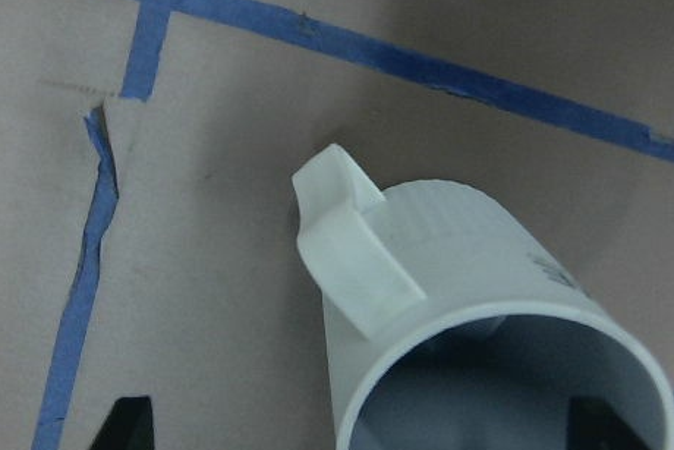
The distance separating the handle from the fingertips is 1.3 inches.
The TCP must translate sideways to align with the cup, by 1.8 inches to the right.
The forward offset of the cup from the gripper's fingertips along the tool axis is 3.5 inches.
